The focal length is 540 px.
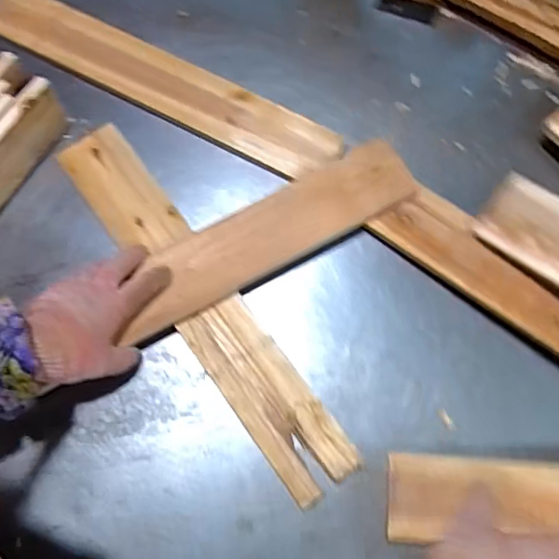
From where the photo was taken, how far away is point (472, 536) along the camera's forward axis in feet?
1.45

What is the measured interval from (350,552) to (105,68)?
2.029 ft

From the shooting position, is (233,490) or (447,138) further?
(447,138)

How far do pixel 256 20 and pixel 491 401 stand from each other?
1.788 ft

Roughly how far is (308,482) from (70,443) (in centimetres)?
24.9

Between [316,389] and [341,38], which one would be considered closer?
[316,389]

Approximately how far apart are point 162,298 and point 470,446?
1.175 ft

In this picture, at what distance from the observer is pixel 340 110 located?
68.2 centimetres

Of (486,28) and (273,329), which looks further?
(486,28)

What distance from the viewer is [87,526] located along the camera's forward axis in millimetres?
533

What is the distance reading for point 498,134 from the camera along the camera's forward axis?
0.67m

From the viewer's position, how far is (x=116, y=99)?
66.8cm

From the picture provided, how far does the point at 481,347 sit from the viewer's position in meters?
0.60

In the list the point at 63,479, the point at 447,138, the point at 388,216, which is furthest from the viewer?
the point at 447,138

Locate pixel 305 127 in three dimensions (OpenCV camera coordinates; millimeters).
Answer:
(31, -185, 651)

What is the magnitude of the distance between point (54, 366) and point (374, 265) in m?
0.35

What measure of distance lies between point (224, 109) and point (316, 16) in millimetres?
180

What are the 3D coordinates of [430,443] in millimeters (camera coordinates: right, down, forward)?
(159, 173, 565)

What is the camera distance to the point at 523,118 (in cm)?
66.9

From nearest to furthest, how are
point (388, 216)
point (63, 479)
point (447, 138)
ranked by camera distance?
point (63, 479) < point (388, 216) < point (447, 138)

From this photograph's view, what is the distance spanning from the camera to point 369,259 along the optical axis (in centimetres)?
62.0

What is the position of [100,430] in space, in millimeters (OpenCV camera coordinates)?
(-187, 158, 559)

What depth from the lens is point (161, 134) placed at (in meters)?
0.66
